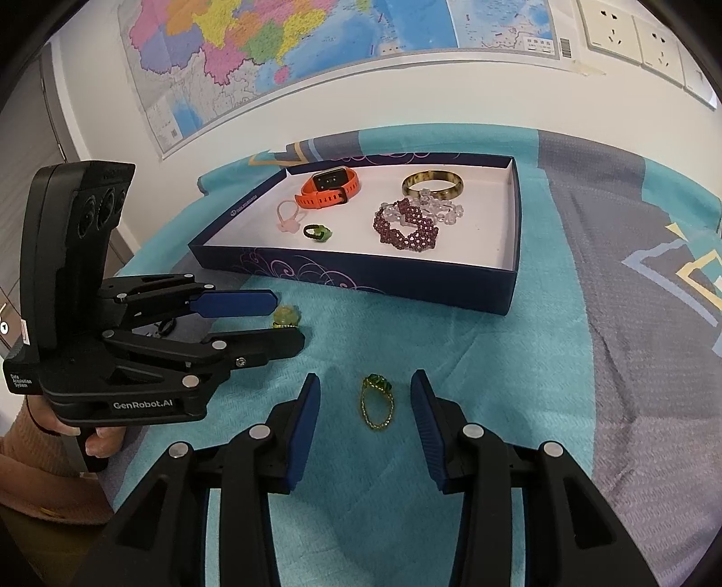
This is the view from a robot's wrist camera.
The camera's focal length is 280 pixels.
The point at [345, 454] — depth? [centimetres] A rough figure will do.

Approximately 11 cm

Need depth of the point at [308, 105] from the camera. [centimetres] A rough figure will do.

Approximately 35 cm

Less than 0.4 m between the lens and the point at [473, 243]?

Yes

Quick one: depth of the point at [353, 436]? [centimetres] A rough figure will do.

Approximately 12 cm

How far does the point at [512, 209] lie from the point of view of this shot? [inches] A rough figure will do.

Approximately 8 in

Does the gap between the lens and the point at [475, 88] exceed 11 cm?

Yes

